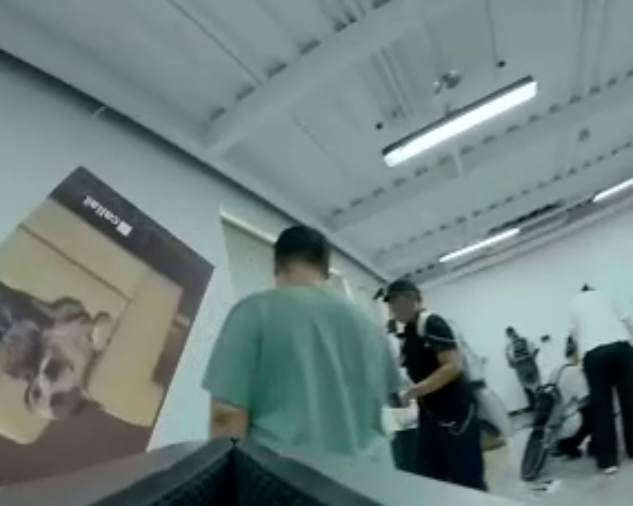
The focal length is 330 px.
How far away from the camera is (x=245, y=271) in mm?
2651

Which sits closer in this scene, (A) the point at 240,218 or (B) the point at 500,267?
(A) the point at 240,218

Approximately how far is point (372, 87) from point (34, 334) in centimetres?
251.0

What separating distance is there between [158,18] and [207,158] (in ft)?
3.18

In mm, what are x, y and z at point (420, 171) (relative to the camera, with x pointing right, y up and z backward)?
(1072, 816, -3447)

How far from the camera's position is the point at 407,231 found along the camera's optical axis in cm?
473.7

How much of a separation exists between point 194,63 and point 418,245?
4.11 m

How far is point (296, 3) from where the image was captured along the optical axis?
157.7 cm

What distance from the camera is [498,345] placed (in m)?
5.02

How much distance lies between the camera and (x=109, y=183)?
59.62 inches

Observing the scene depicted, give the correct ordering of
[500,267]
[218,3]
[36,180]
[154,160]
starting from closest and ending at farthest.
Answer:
[36,180] < [218,3] < [154,160] < [500,267]

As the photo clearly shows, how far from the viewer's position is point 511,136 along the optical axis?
3102 mm

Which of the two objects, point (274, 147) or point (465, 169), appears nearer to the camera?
point (274, 147)

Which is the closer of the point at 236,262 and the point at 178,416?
the point at 178,416

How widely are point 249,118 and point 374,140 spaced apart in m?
1.22

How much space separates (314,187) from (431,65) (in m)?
1.52

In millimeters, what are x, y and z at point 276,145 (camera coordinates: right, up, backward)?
(-289, 841, -2558)

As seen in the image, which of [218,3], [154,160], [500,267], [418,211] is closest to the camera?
[218,3]

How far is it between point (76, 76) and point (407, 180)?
3.08m

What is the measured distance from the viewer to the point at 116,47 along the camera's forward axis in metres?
1.43

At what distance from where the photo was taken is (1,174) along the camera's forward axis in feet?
3.18

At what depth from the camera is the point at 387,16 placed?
167.3 centimetres

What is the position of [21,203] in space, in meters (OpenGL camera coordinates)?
(-1.174, 0.227, -1.019)
